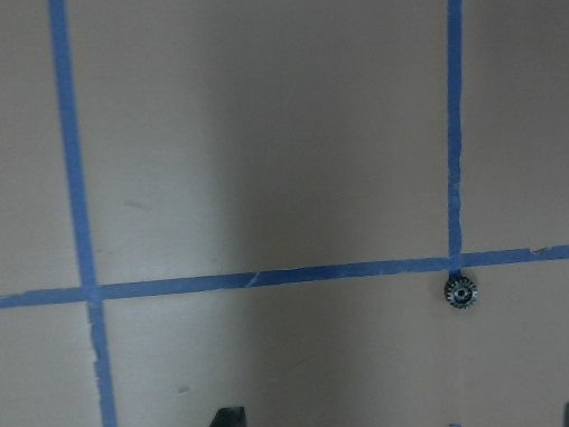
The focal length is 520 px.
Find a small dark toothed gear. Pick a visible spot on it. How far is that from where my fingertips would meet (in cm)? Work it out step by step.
Where the fingertips would meet: at (401, 416), depth ≈ 16.0 cm
Small dark toothed gear: at (462, 289), depth ≈ 36.6 cm
Forward = object depth - fingertip depth = 36.6 - 16.0 = 20.6 cm
Right of the fingertips ≈ 5.8 cm
Down from the fingertips ≈ -1.5 cm
Total distance = √(forward² + right² + down²) = √(20.6² + 5.8² + (-1.5)²) = 21.5 cm
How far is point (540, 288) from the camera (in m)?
0.38
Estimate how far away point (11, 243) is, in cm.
33.1
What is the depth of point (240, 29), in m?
0.33
